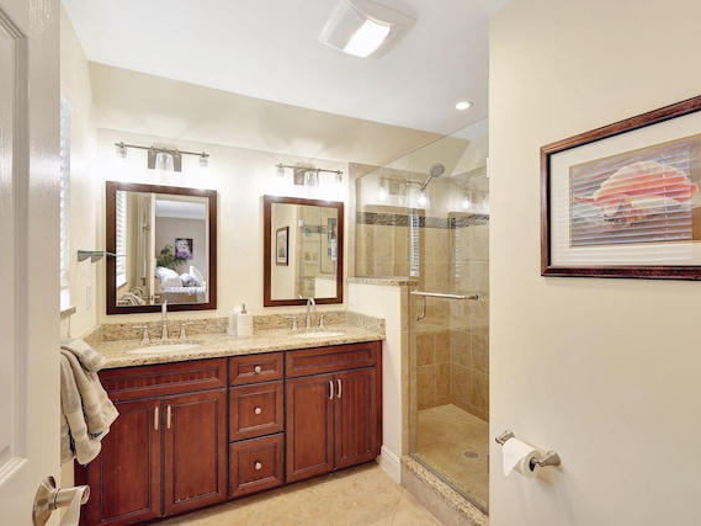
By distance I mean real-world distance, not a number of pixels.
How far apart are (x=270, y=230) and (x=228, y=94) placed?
38.1 inches

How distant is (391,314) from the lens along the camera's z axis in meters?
2.47

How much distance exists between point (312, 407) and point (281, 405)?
0.66 ft

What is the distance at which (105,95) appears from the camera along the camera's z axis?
2112 millimetres

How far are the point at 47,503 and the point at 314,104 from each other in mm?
2348

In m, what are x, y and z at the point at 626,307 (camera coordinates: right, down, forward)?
(0.84, 0.13, 1.06)

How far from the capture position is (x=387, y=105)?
7.99 ft

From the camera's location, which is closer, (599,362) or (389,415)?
(599,362)

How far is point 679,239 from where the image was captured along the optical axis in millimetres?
946

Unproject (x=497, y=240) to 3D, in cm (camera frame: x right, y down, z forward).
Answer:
(63, -9, 151)

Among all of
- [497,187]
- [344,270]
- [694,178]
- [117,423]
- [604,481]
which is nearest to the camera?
[694,178]

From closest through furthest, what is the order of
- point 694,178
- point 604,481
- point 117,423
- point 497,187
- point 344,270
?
point 694,178, point 604,481, point 497,187, point 117,423, point 344,270

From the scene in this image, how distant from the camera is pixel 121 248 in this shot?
2.38m

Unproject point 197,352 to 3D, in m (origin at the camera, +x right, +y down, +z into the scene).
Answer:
(-0.85, 0.50, 2.00)

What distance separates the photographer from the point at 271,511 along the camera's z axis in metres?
2.04

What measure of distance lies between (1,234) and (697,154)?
1.47 meters

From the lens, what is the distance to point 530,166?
1.36 metres

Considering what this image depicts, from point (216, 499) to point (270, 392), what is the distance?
633 millimetres

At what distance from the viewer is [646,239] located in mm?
1018

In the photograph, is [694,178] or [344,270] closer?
[694,178]

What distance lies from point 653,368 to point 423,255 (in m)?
1.72

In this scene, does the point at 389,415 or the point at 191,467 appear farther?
the point at 389,415

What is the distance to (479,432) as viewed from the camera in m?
2.45
